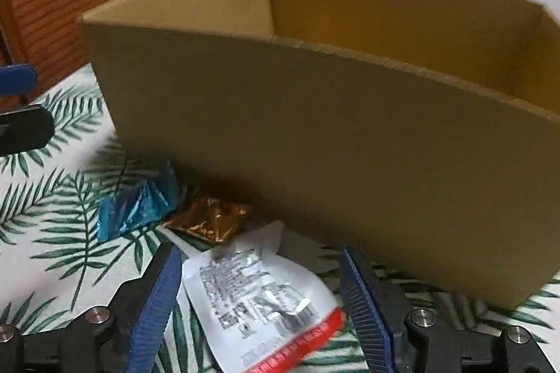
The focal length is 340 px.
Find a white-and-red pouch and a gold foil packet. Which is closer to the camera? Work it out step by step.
White-and-red pouch: at (263, 310), depth ≈ 15.2 cm
Gold foil packet: at (214, 220), depth ≈ 19.0 cm
Depths: 15.2 < 19.0
Closer: white-and-red pouch
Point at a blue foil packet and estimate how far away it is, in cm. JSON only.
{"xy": [141, 205], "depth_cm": 21.2}
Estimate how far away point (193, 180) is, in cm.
22.8
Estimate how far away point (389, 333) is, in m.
0.073
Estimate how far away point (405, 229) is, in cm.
15.0
